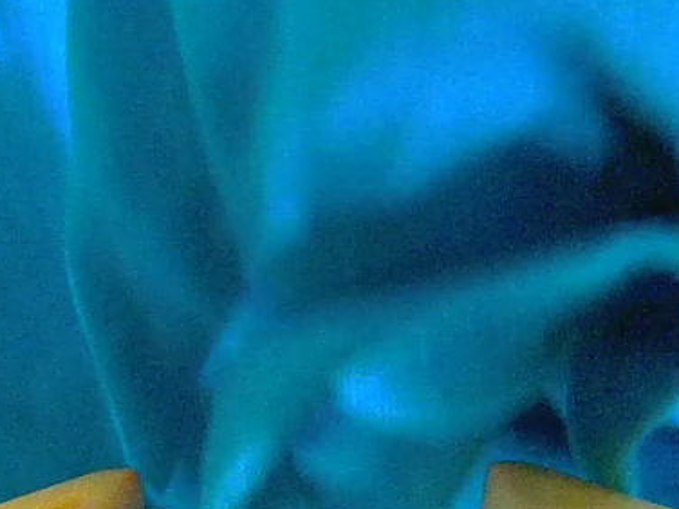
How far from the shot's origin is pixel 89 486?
0.084 meters

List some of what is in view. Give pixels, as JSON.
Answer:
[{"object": "t-shirt", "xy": [405, 172]}]

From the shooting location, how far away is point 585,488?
83 mm

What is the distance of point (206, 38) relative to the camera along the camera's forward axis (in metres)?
0.106

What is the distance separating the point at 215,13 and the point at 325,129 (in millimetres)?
25

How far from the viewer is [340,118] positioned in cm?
10.4

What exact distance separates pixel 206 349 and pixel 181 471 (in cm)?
2.0

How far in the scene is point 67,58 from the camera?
108mm

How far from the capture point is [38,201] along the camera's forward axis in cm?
11.1

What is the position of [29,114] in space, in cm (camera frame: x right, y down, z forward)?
(-5.0, -2.2, 10.9)

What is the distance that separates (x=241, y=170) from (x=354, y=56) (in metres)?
0.024

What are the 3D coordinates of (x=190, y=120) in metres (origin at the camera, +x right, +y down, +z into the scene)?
(-0.023, -0.021, 0.108)

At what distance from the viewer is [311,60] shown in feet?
0.339

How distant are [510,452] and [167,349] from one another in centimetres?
5.5

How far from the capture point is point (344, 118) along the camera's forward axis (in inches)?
4.09
